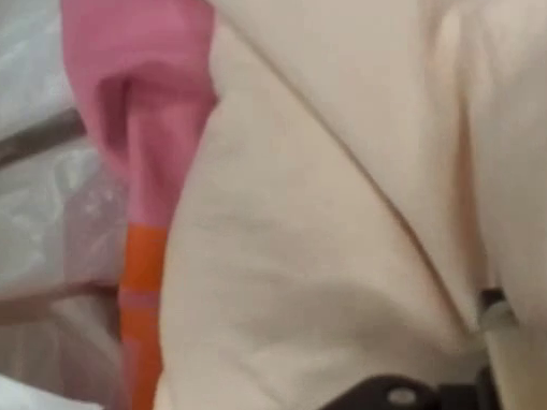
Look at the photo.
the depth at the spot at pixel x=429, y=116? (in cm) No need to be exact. about 16 centimeters
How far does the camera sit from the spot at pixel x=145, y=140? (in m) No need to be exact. about 0.21 meters
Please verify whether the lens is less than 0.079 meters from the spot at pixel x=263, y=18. no
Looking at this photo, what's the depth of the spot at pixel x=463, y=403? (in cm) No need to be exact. about 12 centimeters
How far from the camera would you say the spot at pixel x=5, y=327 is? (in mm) about 247 millimeters
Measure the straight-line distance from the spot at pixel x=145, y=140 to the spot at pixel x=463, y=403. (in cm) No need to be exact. about 12 centimeters
